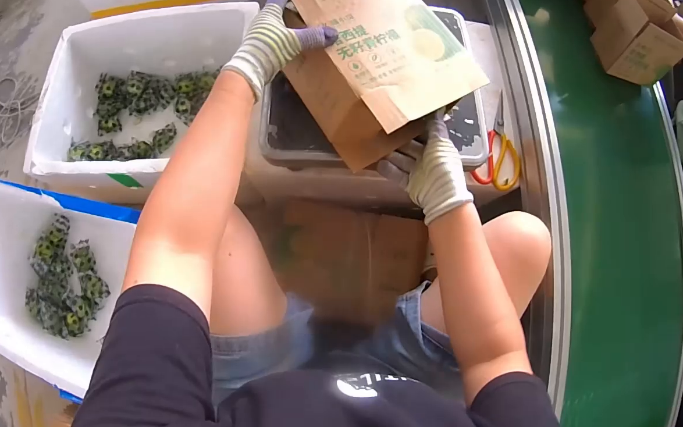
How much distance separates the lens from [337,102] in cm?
40.9

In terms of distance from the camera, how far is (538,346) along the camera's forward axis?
50.2 cm

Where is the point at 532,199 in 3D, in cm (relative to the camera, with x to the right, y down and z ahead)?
(32.8, -1.9, 55.3)

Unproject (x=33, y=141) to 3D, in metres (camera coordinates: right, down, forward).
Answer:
(-0.631, -0.132, 0.519)

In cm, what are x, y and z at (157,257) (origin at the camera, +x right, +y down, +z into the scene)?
(-14.9, 3.8, 26.3)

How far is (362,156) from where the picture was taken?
1.441 feet

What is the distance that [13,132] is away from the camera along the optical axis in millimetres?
807

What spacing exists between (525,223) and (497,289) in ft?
0.38

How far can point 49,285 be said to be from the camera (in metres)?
0.68

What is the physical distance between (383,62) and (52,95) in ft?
2.35

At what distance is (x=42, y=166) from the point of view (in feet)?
1.65

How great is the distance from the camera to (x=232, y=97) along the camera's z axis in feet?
1.11

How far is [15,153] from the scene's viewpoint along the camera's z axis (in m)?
0.80

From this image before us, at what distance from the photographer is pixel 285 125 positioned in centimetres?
49.1

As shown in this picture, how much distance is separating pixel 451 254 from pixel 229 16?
26.08 inches

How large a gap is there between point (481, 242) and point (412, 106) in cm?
16.8
